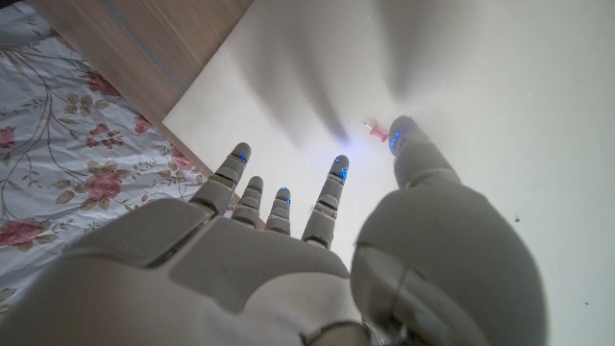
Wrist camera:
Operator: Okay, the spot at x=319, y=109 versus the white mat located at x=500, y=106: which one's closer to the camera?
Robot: white mat located at x=500, y=106
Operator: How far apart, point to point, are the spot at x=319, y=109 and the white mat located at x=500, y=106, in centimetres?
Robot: 13.2
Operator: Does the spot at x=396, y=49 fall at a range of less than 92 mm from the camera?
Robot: no
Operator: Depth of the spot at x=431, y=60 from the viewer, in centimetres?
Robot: 13.6
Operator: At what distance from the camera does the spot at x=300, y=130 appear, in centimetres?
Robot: 23.6
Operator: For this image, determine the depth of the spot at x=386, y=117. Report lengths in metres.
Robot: 0.177
